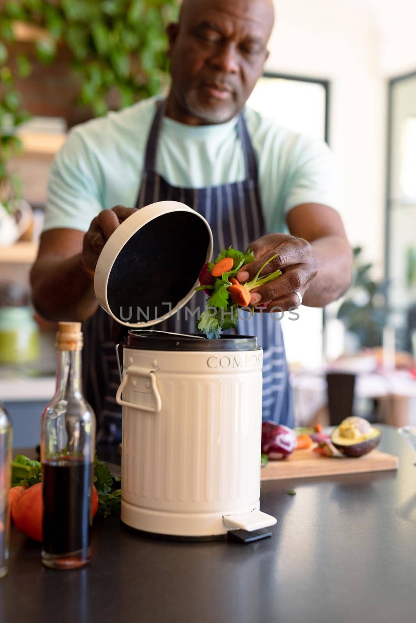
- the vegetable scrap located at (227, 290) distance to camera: 1.28 meters
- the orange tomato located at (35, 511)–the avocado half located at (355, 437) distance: 0.58 meters
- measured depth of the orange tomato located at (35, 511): 1.22 meters
